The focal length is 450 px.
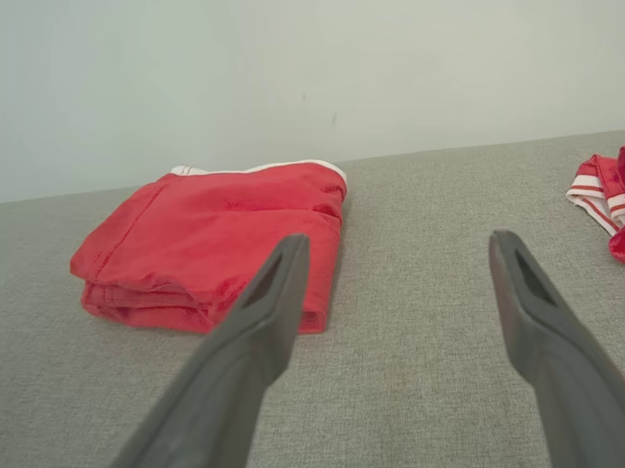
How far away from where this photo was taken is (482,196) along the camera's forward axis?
34.8 centimetres

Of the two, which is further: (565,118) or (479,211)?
(565,118)

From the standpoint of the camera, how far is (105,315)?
319 mm

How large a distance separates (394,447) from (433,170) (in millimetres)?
276

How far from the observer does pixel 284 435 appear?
22.4 centimetres

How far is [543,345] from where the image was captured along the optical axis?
0.072 meters

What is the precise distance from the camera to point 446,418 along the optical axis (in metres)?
0.204

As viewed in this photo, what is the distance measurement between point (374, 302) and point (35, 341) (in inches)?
8.75

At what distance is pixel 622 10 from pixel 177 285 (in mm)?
583

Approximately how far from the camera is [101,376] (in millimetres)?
289

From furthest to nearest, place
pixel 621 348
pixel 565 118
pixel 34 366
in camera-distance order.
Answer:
1. pixel 565 118
2. pixel 34 366
3. pixel 621 348

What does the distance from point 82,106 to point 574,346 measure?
2.540 ft

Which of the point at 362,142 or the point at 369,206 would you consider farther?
the point at 362,142

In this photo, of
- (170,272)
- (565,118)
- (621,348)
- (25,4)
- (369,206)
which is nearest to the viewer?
(621,348)

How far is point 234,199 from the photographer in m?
0.340

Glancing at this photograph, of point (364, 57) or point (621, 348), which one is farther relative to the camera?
point (364, 57)

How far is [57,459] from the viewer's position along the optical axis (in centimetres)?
25.4

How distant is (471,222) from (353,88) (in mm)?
355

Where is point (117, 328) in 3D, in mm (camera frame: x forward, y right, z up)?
(319, -121, -60)

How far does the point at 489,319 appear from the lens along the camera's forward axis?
24.0 cm

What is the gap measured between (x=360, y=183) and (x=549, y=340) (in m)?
0.358

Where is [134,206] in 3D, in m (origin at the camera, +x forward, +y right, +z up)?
(0.354, -0.123, 0.020)

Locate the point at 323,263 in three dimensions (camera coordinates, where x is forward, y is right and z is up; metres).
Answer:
(0.286, 0.008, -0.018)
